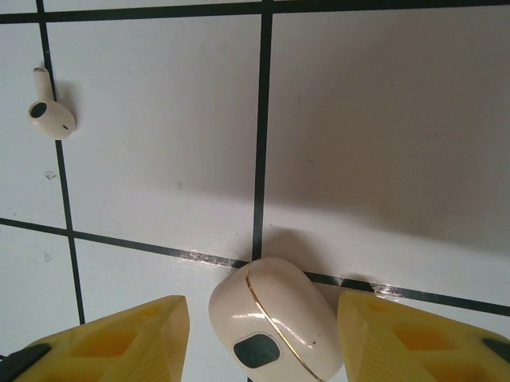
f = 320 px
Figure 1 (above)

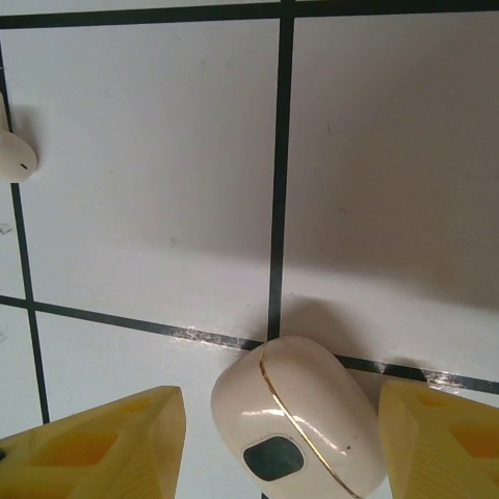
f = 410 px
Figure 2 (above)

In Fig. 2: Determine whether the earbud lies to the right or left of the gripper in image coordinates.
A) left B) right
A)

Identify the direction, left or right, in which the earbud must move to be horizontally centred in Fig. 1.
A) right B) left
A)

